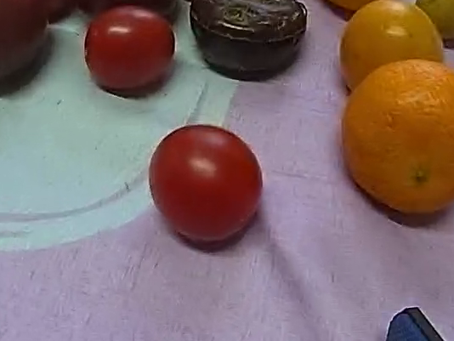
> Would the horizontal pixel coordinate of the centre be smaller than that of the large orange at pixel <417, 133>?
Yes
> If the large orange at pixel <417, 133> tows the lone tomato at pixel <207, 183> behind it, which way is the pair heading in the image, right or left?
Right
